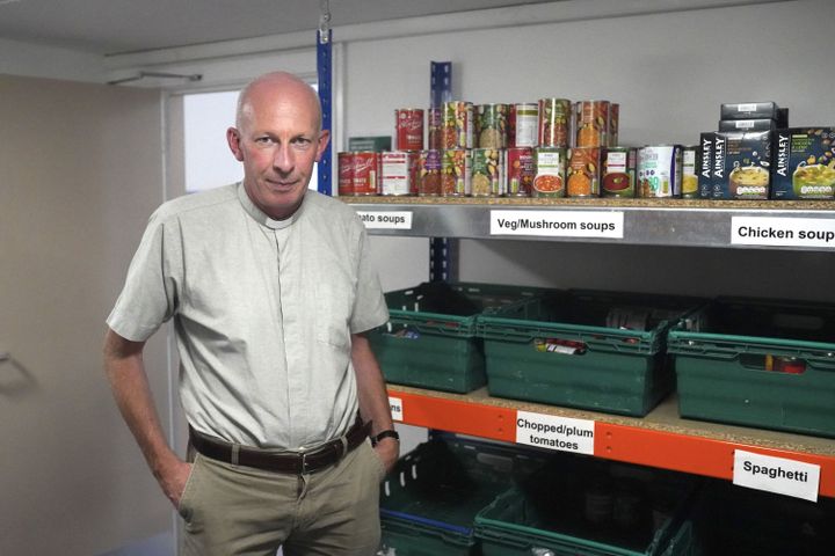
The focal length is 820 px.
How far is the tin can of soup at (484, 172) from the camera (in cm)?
188.8
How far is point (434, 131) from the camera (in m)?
2.035
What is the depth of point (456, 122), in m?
1.947
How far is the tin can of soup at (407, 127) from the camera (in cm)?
205.9
